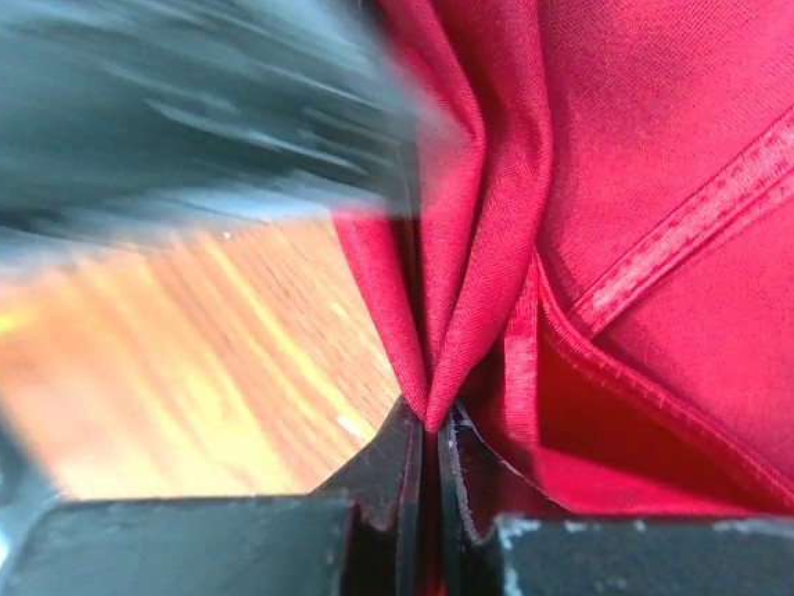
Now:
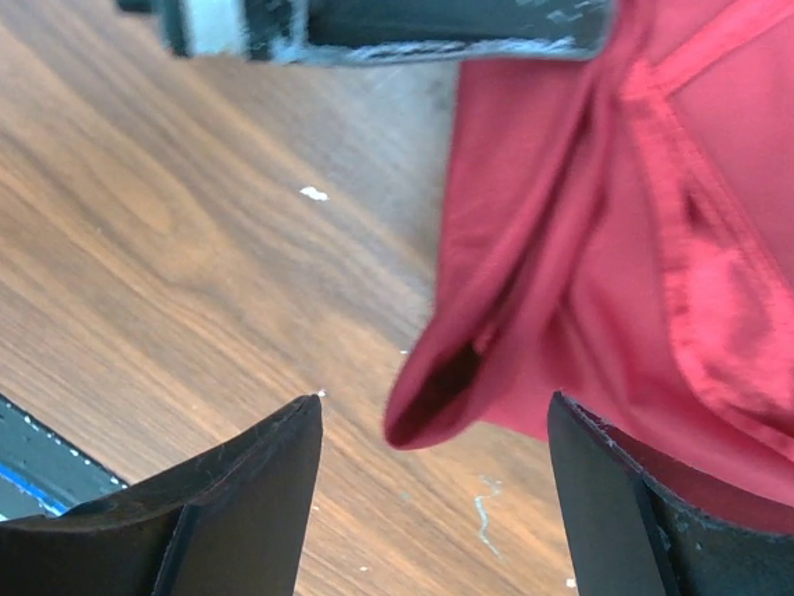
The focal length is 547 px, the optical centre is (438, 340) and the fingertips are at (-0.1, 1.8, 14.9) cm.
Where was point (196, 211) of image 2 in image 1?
[241, 407]
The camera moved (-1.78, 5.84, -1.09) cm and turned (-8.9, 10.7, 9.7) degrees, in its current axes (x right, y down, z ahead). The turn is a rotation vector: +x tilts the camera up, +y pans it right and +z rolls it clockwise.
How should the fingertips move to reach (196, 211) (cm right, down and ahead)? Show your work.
Same point in image 1: (241, 407)
Lens distortion: small
Corrected for the turn = (241, 407) rotated by (8.9, -10.7, -9.7) degrees = (128, 368)
Parallax in y = 368 - 211 = 157 px
Pixels from centre = 368 - 340 = 28 px
Depth = (focal length * move down - pixels from centre * move ahead) / parallax = (547 * 5.84 - 28 * (-1.09)) / 157 = (3194.48 - (-30.52)) / 157 = 3225 / 157 = 20.5 cm
Right of the camera = (x - centre x) * depth / focal length = (196 - 438) * 20.5 / 547 = -9.1 cm
Down from the camera = (y - centre y) * depth / focal length = (211 - 340) * 20.5 / 547 = -4.8 cm
Offset = (right, down, depth) - fingertips = (-9.1, -4.8, 20.5) - (-0.1, 1.8, 14.9) = (-9.0, -6.6, 5.6) cm
Would closing now pinch that exact spot? no
